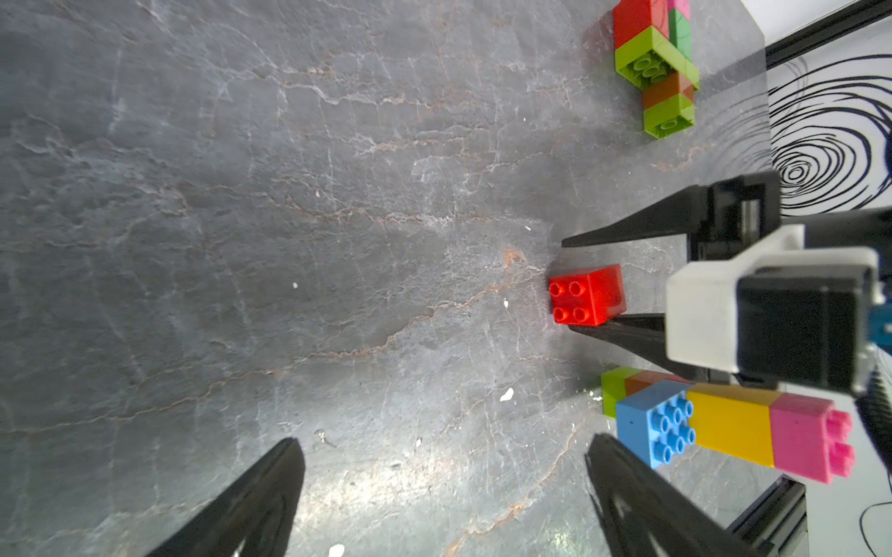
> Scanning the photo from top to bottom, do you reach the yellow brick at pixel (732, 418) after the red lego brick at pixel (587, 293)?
yes
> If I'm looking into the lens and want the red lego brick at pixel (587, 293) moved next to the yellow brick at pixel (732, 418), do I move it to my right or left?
left
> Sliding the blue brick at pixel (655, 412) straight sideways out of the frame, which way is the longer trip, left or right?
left
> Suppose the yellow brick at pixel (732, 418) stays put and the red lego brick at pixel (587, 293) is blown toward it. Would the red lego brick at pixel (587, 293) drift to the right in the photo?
yes
